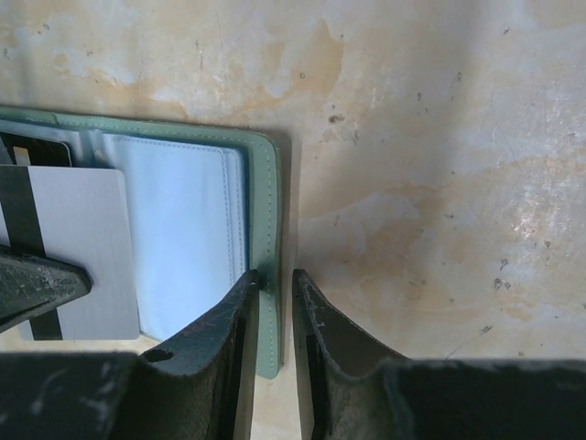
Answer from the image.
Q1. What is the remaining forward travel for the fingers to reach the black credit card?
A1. 5.0 cm

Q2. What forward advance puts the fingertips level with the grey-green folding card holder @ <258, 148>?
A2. 2.6 cm

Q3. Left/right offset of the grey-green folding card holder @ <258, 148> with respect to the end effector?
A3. Left by 0.6 cm

